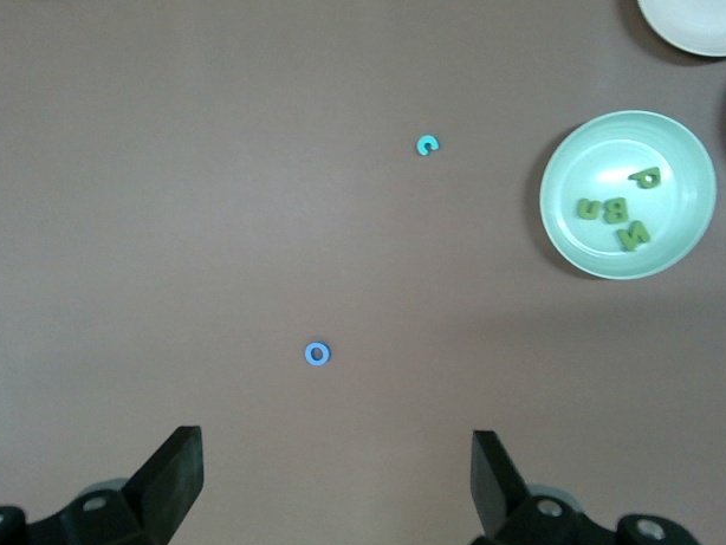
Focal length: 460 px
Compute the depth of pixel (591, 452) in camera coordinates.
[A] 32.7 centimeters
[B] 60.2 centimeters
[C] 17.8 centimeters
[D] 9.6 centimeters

B

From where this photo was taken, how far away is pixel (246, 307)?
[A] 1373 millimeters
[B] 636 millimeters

B

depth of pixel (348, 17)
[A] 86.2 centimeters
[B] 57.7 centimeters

B

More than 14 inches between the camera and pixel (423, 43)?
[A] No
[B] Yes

B

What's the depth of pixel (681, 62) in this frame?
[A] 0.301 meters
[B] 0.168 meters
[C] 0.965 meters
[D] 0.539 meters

D

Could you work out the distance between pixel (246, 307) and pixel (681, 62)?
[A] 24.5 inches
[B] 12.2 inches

A

